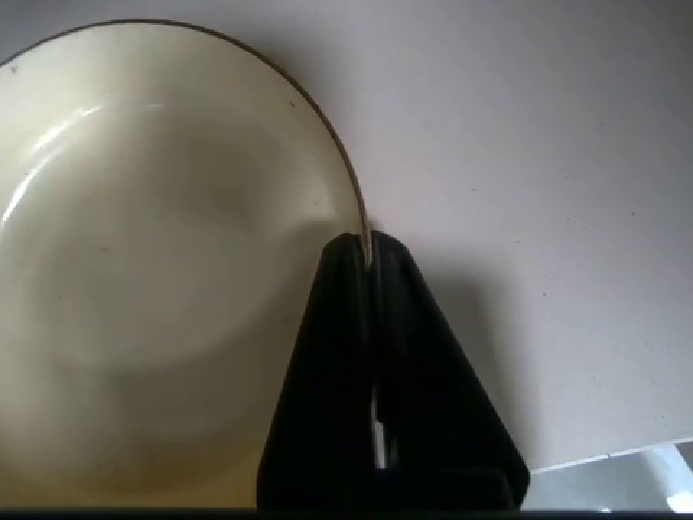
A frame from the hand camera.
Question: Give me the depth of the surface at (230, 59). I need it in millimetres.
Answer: 146 millimeters

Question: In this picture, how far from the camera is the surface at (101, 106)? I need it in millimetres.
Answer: 162 millimeters

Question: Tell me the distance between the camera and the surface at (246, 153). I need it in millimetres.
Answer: 164 millimeters

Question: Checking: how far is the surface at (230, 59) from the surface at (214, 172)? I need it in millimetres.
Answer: 40 millimeters

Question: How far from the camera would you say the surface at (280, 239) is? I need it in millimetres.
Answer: 165 millimeters

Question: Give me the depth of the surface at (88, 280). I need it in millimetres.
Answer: 170 millimeters

